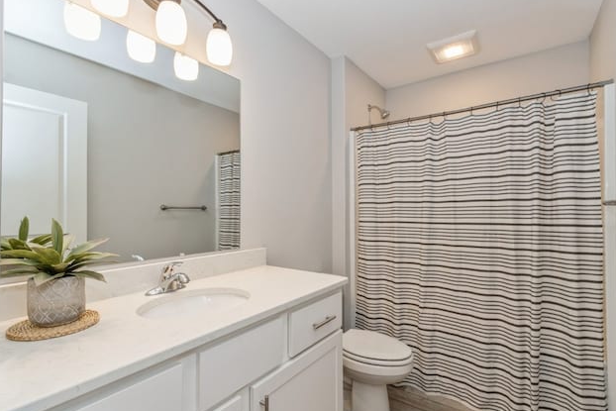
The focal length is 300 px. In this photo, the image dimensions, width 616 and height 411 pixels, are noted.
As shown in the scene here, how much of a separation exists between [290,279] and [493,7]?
191cm

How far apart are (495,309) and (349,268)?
3.08 feet

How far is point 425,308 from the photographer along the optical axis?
193cm

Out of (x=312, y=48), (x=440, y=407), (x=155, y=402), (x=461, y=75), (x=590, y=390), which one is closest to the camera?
(x=155, y=402)

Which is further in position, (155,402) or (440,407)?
(440,407)

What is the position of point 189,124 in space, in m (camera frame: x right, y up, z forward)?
(-0.55, 0.38, 1.39)

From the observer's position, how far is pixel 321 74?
2.19 meters

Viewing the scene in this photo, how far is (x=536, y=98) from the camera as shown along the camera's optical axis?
1.60 metres

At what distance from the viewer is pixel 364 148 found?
220 centimetres

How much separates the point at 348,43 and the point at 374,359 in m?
2.00

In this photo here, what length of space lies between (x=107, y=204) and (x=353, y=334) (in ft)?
4.90

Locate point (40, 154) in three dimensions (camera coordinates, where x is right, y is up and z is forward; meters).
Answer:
(-0.86, 0.16, 0.96)

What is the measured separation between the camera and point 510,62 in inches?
90.9

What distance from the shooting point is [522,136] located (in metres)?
1.63

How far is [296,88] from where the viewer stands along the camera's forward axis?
195cm

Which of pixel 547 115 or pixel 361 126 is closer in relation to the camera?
pixel 547 115

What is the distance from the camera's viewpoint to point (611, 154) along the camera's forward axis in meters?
1.41

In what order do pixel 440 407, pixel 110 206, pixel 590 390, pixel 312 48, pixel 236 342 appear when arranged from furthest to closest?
pixel 312 48
pixel 440 407
pixel 590 390
pixel 110 206
pixel 236 342

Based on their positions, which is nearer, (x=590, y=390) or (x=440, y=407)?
(x=590, y=390)

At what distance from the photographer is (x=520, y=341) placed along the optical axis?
5.30ft

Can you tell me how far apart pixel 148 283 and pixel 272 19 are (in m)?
1.60

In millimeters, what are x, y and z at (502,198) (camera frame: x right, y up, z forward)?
(1098, 39, 1682)

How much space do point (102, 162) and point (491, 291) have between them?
2.02 m
